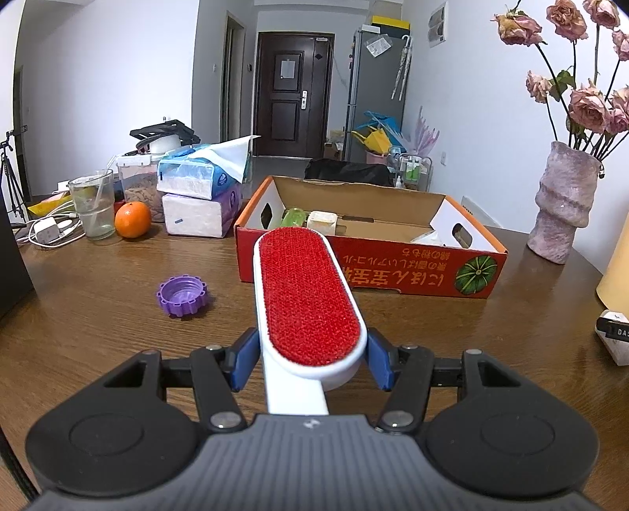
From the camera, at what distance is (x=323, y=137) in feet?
14.389

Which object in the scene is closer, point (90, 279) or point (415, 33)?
point (90, 279)

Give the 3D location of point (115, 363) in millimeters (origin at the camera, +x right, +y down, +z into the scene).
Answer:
(-182, 93, 215)

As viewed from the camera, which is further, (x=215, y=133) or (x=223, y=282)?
(x=215, y=133)

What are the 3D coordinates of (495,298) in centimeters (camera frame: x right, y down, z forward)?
(25.2, 5.0, 34.9)

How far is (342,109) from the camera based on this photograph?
4.150 meters

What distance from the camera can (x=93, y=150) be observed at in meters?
2.348

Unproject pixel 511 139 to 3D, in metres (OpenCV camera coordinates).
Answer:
(0.840, -0.521, 0.960)

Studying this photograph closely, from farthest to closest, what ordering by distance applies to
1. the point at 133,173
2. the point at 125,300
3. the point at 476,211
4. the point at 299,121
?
the point at 299,121 > the point at 476,211 > the point at 133,173 > the point at 125,300

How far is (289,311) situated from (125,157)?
45.9cm

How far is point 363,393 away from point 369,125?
8.800 ft

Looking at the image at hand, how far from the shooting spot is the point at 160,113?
2222 millimetres

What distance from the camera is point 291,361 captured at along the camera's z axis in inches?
4.38

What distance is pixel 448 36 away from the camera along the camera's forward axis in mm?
1405

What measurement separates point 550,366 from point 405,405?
1.019 feet

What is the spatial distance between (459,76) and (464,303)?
1.732m

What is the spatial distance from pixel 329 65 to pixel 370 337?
4.771m

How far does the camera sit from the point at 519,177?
93.1cm

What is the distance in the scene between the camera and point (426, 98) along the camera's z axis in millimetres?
1978

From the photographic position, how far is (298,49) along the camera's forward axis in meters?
3.663

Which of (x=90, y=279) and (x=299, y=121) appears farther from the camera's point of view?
(x=299, y=121)

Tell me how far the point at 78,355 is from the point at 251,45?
15.245 feet

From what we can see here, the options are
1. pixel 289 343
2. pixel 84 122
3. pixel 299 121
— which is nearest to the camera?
pixel 289 343
